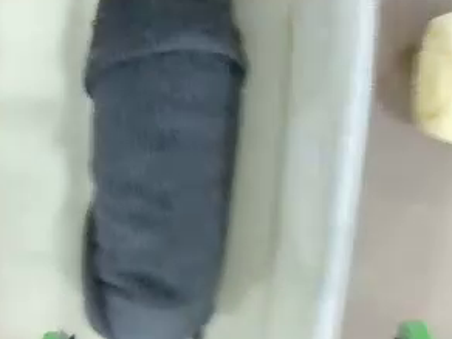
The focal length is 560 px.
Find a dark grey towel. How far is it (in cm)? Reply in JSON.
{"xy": [164, 75], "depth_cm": 25.2}
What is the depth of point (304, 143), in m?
0.29
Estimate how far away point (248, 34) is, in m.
0.32
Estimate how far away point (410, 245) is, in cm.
36.0
